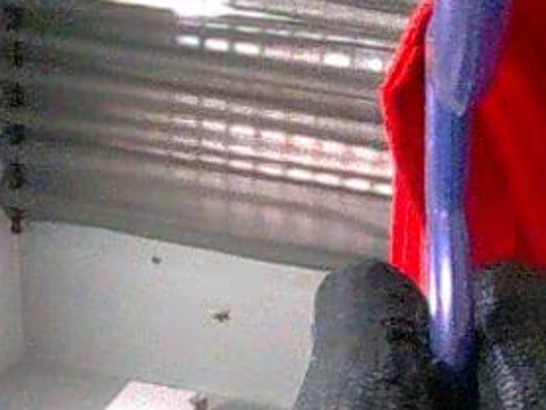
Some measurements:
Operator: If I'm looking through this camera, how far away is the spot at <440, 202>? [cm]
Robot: 7.7
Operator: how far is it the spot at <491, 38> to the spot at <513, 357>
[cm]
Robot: 2.9
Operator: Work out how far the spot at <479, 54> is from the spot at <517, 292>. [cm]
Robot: 2.5
